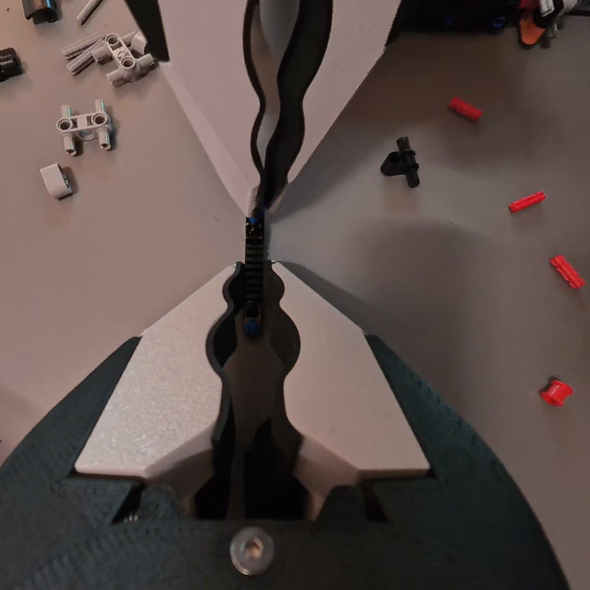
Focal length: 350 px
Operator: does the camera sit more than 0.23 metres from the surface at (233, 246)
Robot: no
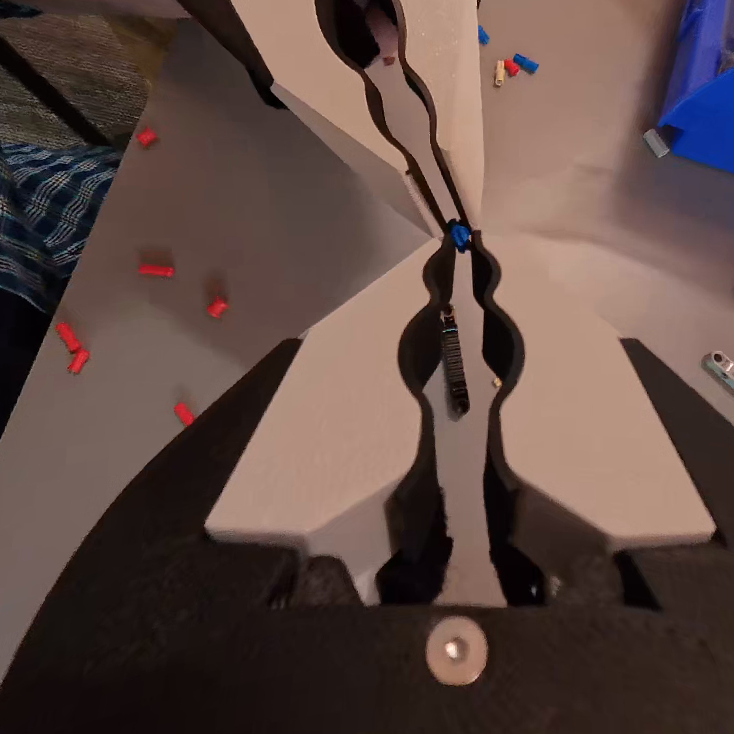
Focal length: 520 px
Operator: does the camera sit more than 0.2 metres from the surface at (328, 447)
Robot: no
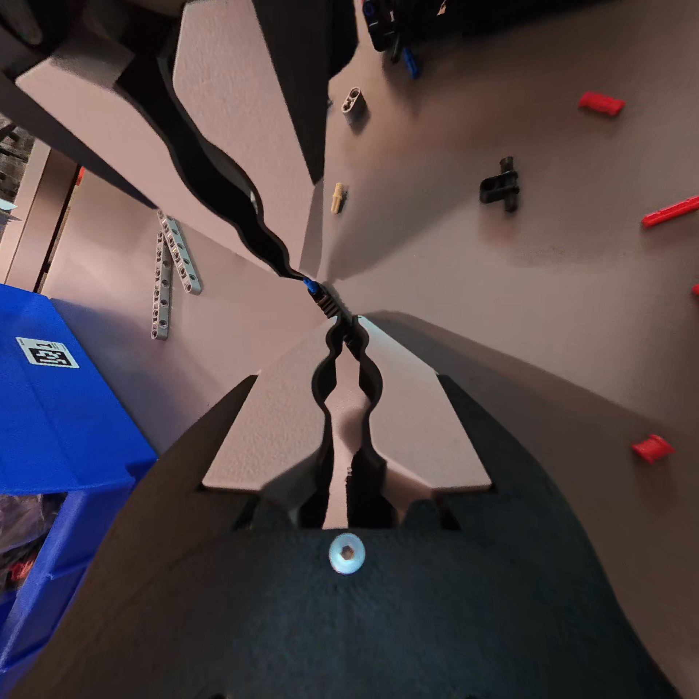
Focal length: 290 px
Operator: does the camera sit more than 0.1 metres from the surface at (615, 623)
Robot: no
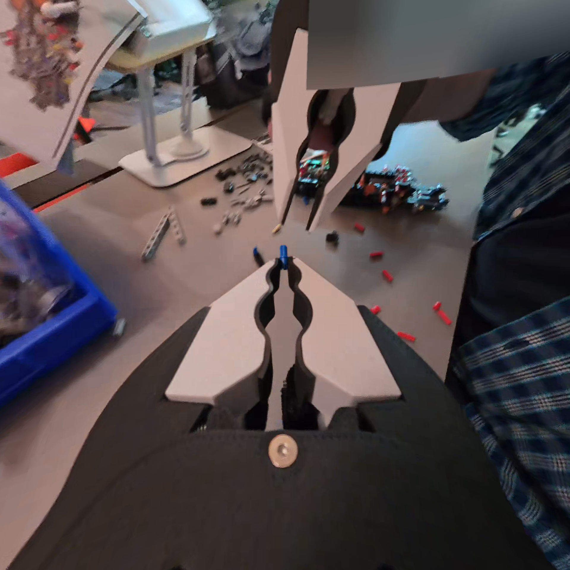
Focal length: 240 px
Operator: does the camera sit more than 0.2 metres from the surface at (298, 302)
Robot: no
